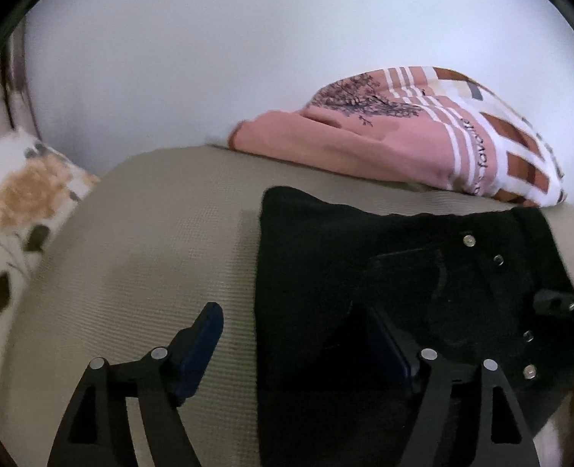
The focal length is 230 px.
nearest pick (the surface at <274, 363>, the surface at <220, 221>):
The surface at <274, 363>.
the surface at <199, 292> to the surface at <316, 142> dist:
19.8 cm.
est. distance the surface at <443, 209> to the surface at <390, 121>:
11.6 cm.
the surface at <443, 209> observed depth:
22.3 cm.
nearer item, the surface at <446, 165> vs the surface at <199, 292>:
The surface at <199, 292>.
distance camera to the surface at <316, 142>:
25.0 cm.
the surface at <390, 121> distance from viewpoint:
21.7 cm.
